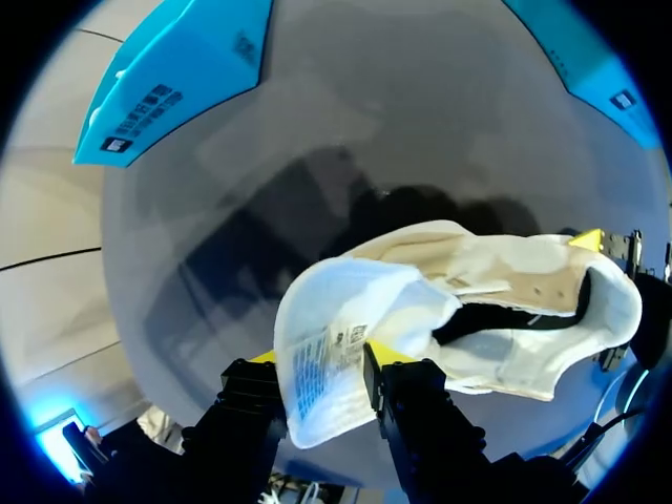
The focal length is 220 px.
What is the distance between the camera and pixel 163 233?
25.3cm

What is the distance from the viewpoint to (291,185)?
0.643 ft

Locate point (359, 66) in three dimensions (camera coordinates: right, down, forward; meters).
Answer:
(0.026, -0.193, 0.163)

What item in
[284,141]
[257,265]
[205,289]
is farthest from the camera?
[205,289]

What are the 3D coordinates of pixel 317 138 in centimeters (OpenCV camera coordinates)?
(-1.5, -11.0, 18.4)

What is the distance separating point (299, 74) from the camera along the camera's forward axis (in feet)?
0.583

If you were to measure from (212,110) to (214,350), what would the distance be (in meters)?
0.319

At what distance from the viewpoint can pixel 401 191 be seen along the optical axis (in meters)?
0.174

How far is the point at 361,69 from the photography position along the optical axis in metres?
0.163

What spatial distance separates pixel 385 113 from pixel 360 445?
0.390 meters

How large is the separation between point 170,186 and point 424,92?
1.087 ft

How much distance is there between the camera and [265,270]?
0.214 m

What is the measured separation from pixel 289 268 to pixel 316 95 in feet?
0.578

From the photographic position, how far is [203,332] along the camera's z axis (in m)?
0.254

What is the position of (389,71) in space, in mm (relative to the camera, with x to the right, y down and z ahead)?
(54, -183, 157)

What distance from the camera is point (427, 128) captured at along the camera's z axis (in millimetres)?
159

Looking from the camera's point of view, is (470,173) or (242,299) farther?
(242,299)

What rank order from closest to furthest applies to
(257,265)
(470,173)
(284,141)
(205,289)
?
(470,173), (284,141), (257,265), (205,289)

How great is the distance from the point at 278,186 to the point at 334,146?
64 mm

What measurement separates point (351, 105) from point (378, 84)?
37 millimetres

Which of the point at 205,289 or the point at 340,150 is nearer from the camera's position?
the point at 340,150

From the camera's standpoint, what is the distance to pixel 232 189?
21.2 cm

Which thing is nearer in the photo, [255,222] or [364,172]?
[364,172]
